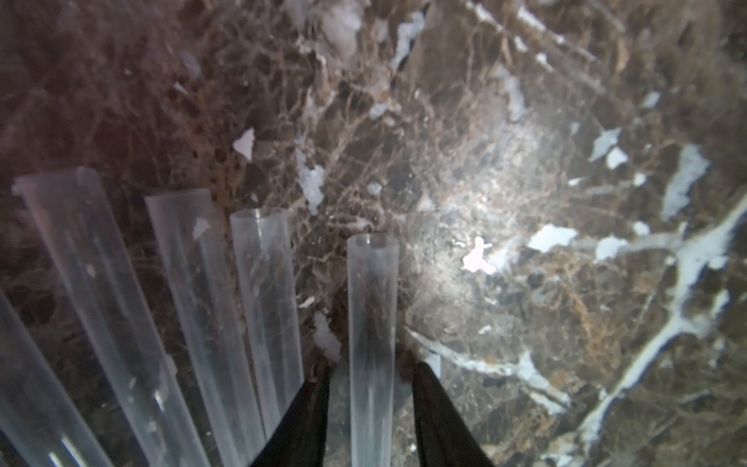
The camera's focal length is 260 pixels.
hand-cam up/down offset from the gripper axis to the tube near (372, 248) (cm; count down as positive): -4.5
approach-axis distance from the fingertips to the tube near (372, 248) (cm): 0.9
